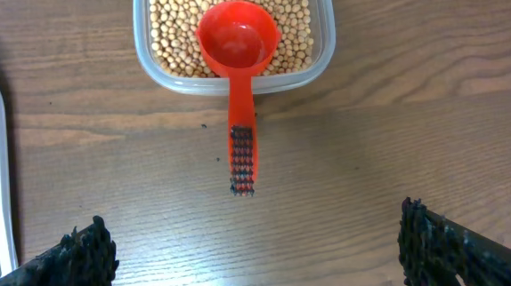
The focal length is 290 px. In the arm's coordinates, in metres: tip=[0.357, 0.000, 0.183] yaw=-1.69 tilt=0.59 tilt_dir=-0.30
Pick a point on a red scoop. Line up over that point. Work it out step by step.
Red scoop: pixel (238, 42)
Going straight down, the gripper lands at: (224, 200)
Gap right in the image ≈ 0.006 m
Gap up in the image ≈ 0.133 m
Image right, in the arm's axes = (cos(yaw), sin(yaw)) = (cos(-1.69), sin(-1.69)) = (-0.119, -0.993)
Image up, in the arm's axes = (-sin(yaw), cos(yaw)) = (0.993, -0.119)
Move = gap right * image right + gap up * image up = 0.006 * (-0.119, -0.993) + 0.133 * (0.993, -0.119) = (0.131, -0.022) m
New position = tip + move = (0.357, 0.000) + (0.131, -0.022) = (0.488, -0.022) m
Distance to move = sqrt(0.131^2 + (-0.022)^2) = 0.133 m
Lined up before the move (within 0.02 m)? 0.133 >= 0.02, so no
